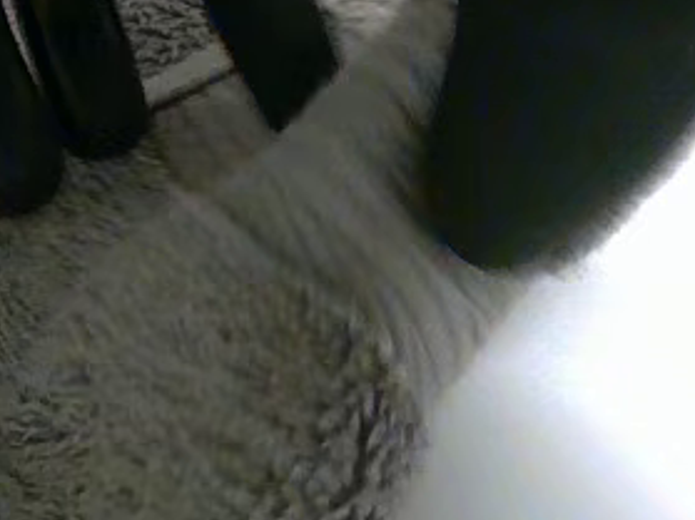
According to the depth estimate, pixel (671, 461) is 193 mm from the camera.
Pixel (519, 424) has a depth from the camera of 196 mm.
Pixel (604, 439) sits 195 mm from the camera.
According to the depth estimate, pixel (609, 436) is 195 mm from the camera.
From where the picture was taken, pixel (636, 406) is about 197 mm away.
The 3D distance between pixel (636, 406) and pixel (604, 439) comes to 9 mm.
